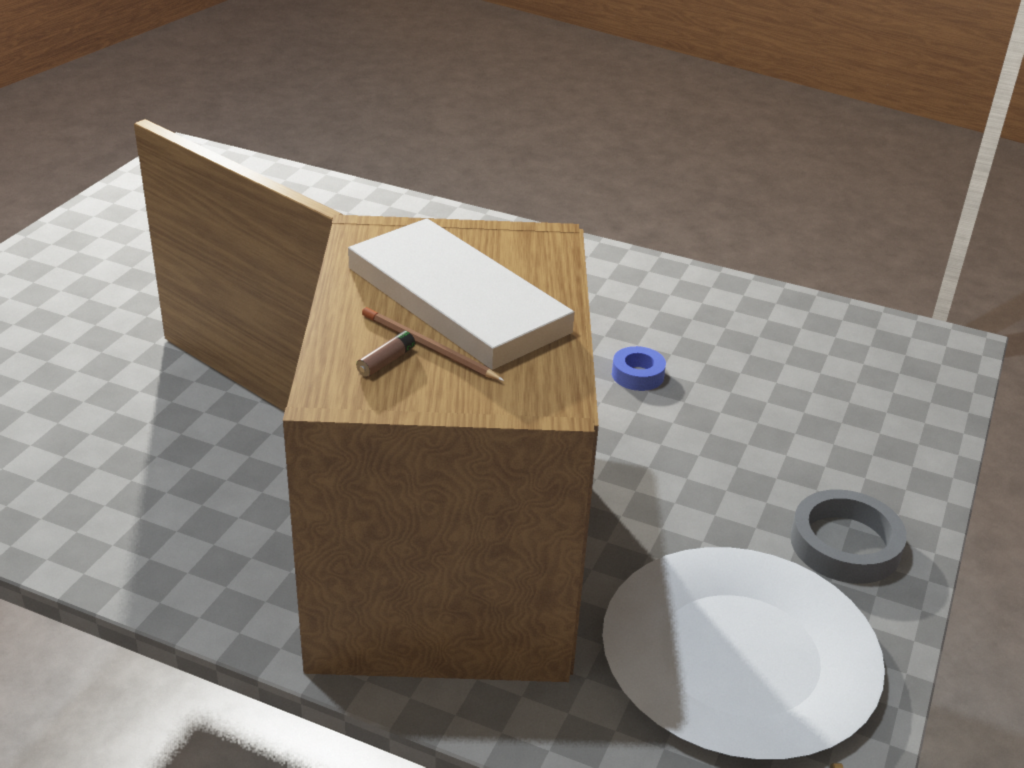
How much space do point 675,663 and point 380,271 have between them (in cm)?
40.2

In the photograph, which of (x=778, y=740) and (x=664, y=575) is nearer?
(x=778, y=740)

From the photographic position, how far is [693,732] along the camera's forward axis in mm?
983

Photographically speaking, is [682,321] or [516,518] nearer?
[516,518]

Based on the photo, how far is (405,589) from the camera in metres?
0.975

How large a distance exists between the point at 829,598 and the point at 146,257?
0.911 m

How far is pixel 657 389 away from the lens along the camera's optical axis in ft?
4.494

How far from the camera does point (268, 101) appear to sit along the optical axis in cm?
397.3

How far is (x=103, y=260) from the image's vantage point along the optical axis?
1538mm

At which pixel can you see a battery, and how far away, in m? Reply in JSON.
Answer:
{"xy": [385, 354], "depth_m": 0.928}

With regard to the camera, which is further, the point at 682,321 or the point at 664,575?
the point at 682,321

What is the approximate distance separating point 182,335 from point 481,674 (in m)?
0.557

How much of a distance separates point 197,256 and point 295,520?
44.8cm

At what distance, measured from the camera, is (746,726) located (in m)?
0.996

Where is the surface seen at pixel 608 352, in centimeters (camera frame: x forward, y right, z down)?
(142.3, 10.8, -3.5)

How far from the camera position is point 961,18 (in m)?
3.872

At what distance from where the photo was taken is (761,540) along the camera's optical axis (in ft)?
3.881

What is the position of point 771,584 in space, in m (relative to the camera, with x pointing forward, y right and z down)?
(1.122, 0.229, 0.177)
